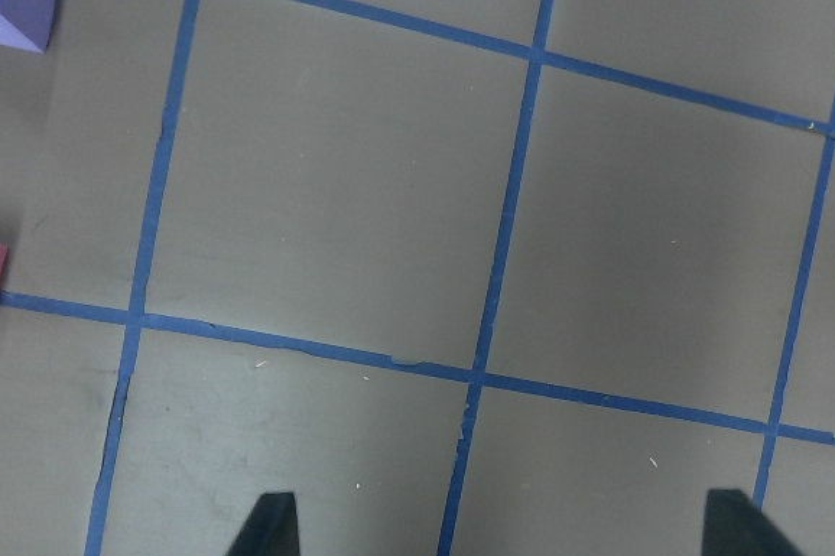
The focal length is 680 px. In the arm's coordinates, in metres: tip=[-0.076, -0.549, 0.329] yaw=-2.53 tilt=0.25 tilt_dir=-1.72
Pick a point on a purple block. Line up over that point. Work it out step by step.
Purple block: at (16, 23)
Spot straight below the gripper: (399, 385)
Error right in the picture ≈ -0.233 m
Error up in the picture ≈ 0.229 m
Picture right, in the arm's axes = (cos(yaw), sin(yaw)) = (cos(-2.53), sin(-2.53)) = (-0.819, -0.574)
Picture up, in the arm's axes = (-sin(yaw), cos(yaw)) = (0.574, -0.819)
Move = error right × picture right + error up × picture up = -0.233 × (-0.819, -0.574) + 0.229 × (0.574, -0.819) = (0.322, -0.054) m
Target = tip + move = (-0.076, -0.549) + (0.322, -0.054) = (0.246, -0.603) m
Length of the move = √(0.322² + (-0.054)²) = 0.326 m
Lined up already (within 0.02 m)? 0.326 ≥ 0.02, so no
